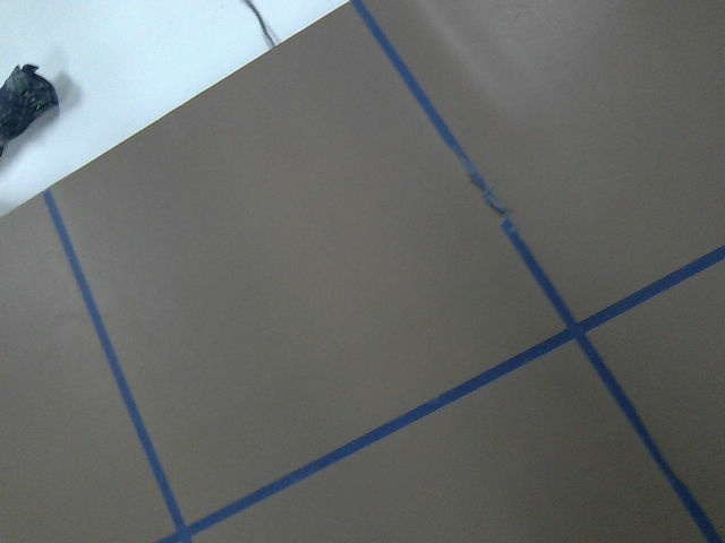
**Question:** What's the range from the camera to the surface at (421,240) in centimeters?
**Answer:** 48.4 centimeters

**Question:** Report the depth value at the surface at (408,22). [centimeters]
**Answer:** 52.7 centimeters

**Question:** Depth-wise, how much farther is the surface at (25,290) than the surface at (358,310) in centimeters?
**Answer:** 7.5 centimeters

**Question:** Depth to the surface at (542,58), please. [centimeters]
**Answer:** 49.2 centimeters

